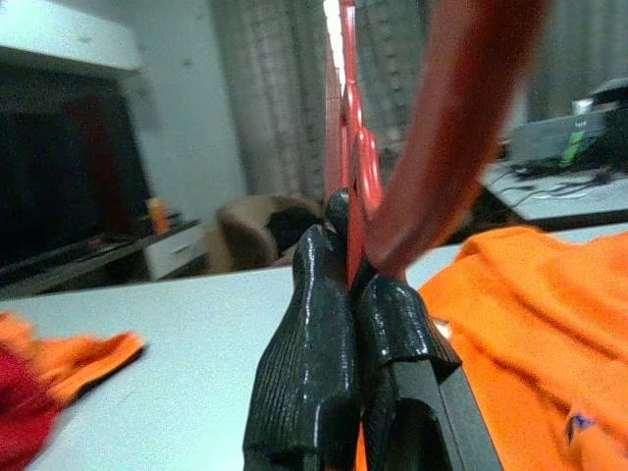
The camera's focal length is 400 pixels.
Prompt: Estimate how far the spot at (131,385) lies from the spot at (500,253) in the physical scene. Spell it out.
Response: Forty-four centimetres

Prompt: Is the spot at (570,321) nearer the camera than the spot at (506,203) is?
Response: Yes

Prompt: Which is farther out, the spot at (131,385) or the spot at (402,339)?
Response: The spot at (131,385)

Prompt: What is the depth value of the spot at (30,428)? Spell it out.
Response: Thirty-eight centimetres

